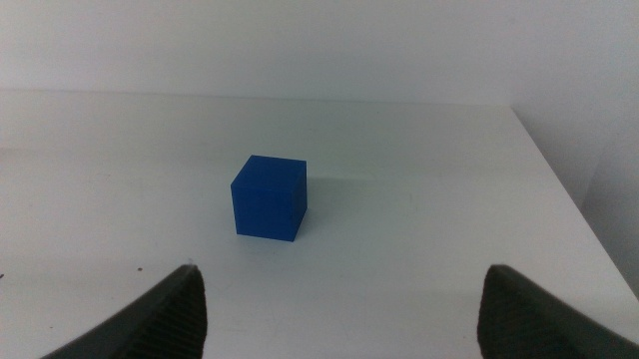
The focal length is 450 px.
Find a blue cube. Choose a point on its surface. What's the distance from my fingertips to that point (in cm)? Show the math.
Where the fingertips would meet: at (344, 298), depth: about 11.9 cm
Blue cube: at (269, 197), depth: about 35.6 cm
Forward = object depth - fingertip depth = 35.6 - 11.9 = 23.7 cm
Right of the fingertips: about -4.7 cm
Down from the fingertips: about -1.6 cm
Straight-line distance = sqrt(forward^2 + right^2 + down^2) = sqrt(23.7^2 + (-4.7)^2 + (-1.6)^2) = 24.2 cm
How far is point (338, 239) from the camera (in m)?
0.392
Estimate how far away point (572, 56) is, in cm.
58.7
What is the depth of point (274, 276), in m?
0.354
